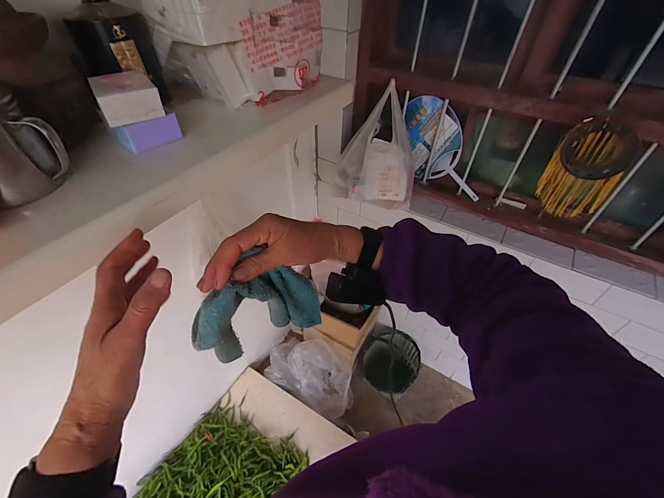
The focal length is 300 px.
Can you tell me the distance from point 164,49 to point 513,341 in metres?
0.616

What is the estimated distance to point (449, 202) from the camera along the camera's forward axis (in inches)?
42.81

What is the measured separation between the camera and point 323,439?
1148 millimetres

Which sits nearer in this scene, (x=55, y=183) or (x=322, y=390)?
(x=55, y=183)

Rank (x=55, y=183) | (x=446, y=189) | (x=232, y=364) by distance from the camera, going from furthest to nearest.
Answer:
1. (x=232, y=364)
2. (x=446, y=189)
3. (x=55, y=183)

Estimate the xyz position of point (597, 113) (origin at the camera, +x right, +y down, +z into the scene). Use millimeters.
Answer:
(641, -327, 729)

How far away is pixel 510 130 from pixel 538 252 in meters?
0.378

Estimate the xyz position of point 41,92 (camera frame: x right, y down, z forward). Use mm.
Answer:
(-327, -175, 340)

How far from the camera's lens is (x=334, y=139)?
3.484ft

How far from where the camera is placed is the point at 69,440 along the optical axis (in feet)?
0.699

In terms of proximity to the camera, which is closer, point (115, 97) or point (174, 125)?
point (115, 97)

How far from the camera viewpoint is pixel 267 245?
12.78 inches

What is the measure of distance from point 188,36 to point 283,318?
0.398 m

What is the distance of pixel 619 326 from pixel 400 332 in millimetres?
827

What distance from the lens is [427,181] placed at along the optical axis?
1103 mm

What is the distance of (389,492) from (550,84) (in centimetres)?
95.7

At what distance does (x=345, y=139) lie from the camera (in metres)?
1.055

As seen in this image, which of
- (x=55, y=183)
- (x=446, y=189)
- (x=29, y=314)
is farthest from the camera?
(x=446, y=189)

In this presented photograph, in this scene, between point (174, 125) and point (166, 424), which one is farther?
point (166, 424)

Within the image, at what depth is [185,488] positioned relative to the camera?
977 mm

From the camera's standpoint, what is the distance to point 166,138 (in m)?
0.411

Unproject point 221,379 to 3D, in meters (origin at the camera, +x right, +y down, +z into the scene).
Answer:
(-0.462, 0.547, 1.265)

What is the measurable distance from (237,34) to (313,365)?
121.0cm
